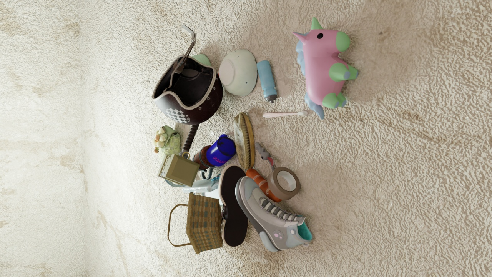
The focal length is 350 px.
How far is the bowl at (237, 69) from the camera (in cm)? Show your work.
Opposite edges: (240, 49), (240, 96)
Physical size parallel to the image plane ≈ 15.4 cm
Size in pixels = 96 - 49 = 47 px
Depth = focal length * physical size / size in pixels = 350 * 15.4 / 47 = 114.7 cm
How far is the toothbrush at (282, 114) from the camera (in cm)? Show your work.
Opposite edges: (262, 115), (307, 113)
Physical size parallel to the image plane ≈ 13.4 cm
Size in pixels = sqrt((307 - 262)^2 + (115 - 113)^2) = 45 px
Depth = focal length * physical size / size in pixels = 350 * 13.4 / 45 = 104.2 cm
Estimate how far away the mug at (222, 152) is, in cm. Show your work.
Opposite edges: (232, 139), (210, 163)
Physical size parallel to the image plane ≈ 11.6 cm
Size in pixels = sqrt((232 - 210)^2 + (163 - 139)^2) = 33 px
Depth = focal length * physical size / size in pixels = 350 * 11.6 / 33 = 123.0 cm
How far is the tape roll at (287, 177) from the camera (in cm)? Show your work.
Opposite edges: (272, 170), (296, 194)
Physical size parallel to the image plane ≈ 9.6 cm
Size in pixels = sqrt((296 - 272)^2 + (194 - 170)^2) = 34 px
Depth = focal length * physical size / size in pixels = 350 * 9.6 / 34 = 98.8 cm
